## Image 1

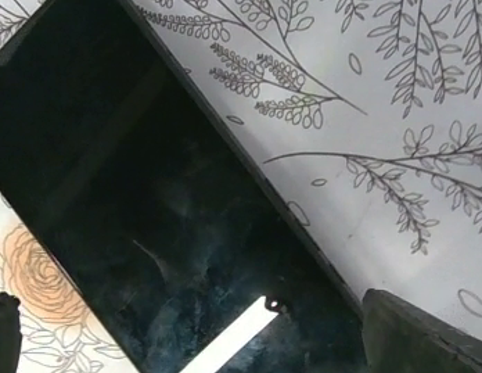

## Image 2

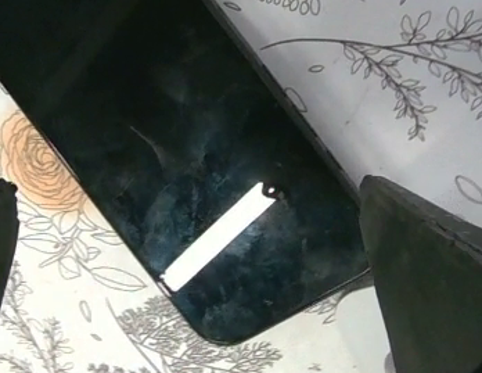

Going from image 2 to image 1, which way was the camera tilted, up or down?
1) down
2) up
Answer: 2) up
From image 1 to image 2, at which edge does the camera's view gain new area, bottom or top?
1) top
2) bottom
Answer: 2) bottom
